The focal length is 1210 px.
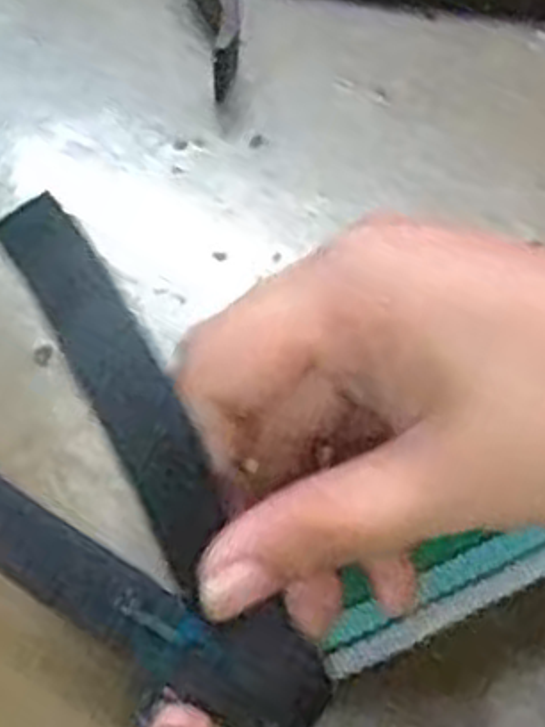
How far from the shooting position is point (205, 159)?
0.340 meters

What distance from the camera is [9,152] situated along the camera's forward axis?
0.339 metres

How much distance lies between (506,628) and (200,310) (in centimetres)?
10.8

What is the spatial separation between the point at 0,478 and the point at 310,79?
15.0cm

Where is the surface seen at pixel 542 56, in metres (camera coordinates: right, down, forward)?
(0.083, -0.094, 0.366)

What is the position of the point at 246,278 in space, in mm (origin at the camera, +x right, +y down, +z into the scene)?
(-7, -23, 323)

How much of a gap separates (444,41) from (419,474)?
0.181 meters

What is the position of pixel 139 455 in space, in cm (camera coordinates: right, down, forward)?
(-2.6, 1.7, 23.7)

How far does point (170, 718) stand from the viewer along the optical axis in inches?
9.94

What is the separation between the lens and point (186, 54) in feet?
1.166

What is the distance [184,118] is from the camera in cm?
34.7

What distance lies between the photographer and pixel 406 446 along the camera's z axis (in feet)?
0.773

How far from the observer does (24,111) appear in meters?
0.345

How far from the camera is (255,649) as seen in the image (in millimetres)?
273

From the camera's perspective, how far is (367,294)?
0.229 meters
